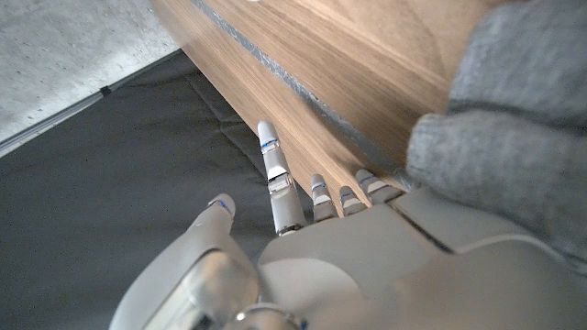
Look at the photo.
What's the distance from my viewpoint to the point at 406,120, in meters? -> 0.096 m
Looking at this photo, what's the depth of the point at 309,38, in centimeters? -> 11.1 cm
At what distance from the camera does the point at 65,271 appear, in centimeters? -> 41.2 cm
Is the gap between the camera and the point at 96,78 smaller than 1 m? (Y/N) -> Y
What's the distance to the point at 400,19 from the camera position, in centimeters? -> 7.6 cm
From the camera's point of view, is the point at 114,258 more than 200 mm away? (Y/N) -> Y
